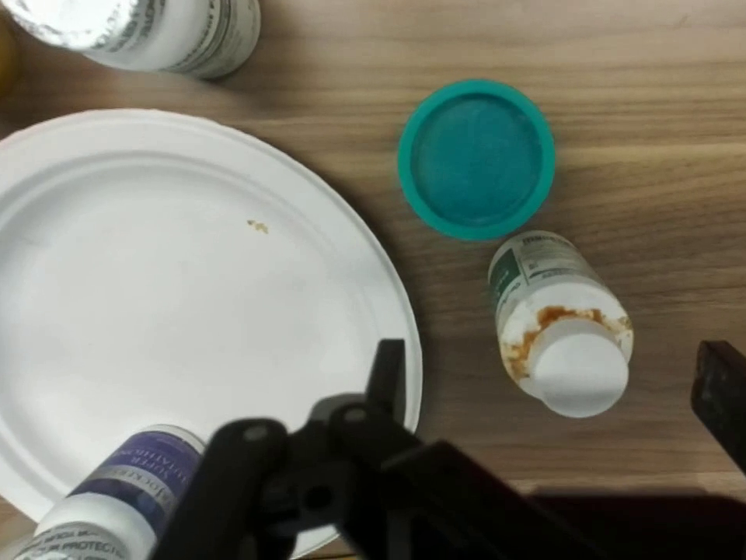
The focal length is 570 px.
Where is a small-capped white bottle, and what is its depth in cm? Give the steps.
Location: (562, 320)
Edge pixels: (505, 366), (605, 286)
Apparent size = √((605 - 505)² + (366 - 286)²) = 128 px
True size ≈ 4.0 cm
Distance from the camera = focal length × true size / apparent size = 570 × 4.0 / 128 = 17.8 cm
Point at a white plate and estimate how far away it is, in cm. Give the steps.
Location: (175, 292)
Edge pixels: (115, 110), (193, 431)
Apparent size = √((193 - 115)² + (431 - 110)²) = 330 px
True size ≈ 15.0 cm
Distance from the camera = focal length × true size / apparent size = 570 × 15.0 / 330 = 25.9 cm
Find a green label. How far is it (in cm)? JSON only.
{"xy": [507, 271], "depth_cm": 21.2}
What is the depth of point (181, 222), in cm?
24.5
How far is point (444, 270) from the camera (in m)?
0.251
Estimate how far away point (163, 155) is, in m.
0.221
